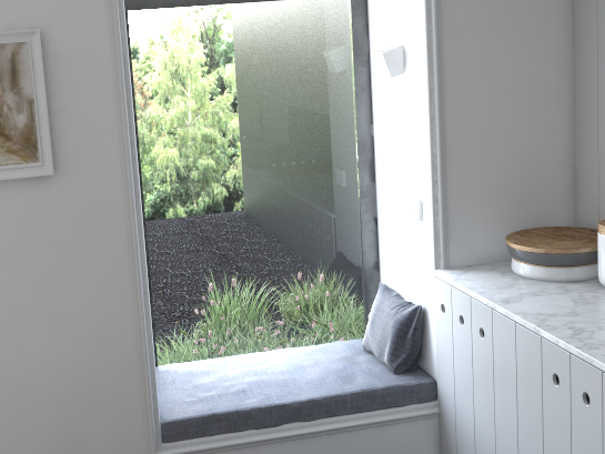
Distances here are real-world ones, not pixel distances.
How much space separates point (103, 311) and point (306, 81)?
1.30 meters

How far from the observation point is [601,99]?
3.47 metres

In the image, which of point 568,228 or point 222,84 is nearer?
point 568,228

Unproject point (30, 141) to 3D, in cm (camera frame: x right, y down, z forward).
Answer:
(-88, -28, 310)

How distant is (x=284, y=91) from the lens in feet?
12.9

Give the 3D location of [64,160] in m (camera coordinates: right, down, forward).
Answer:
(-0.78, -0.22, 3.16)

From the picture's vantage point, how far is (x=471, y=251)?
3632 mm

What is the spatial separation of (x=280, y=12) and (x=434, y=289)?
1.25 metres

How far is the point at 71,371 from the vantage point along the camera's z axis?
3.30 metres

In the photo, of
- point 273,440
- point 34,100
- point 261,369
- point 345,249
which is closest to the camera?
point 34,100

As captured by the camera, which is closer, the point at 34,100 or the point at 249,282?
the point at 34,100

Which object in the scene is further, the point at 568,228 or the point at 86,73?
the point at 568,228

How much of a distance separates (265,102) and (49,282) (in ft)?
3.95

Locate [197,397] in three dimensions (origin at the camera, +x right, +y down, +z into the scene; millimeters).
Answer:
(-388, 629, 3622)

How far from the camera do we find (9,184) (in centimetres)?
313

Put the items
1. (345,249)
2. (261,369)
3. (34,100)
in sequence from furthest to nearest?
1. (345,249)
2. (261,369)
3. (34,100)

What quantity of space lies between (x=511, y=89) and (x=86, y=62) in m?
1.51

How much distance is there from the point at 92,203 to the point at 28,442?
85 centimetres

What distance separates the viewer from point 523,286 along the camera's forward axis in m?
3.32

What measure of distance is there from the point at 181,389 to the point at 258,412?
36 centimetres

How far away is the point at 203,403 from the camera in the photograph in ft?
11.7

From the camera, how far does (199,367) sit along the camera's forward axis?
3921 mm

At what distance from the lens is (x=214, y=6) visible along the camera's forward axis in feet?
12.5
